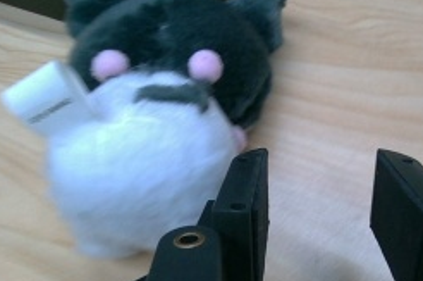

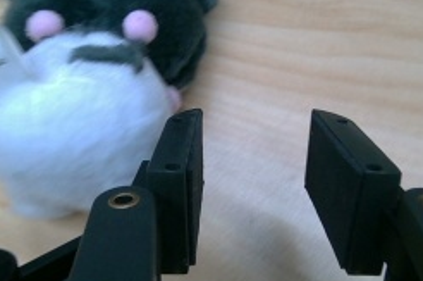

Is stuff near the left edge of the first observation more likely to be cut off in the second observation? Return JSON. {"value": "yes"}
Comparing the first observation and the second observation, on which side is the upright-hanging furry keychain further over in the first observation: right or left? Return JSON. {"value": "right"}
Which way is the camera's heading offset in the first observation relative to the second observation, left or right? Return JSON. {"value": "left"}
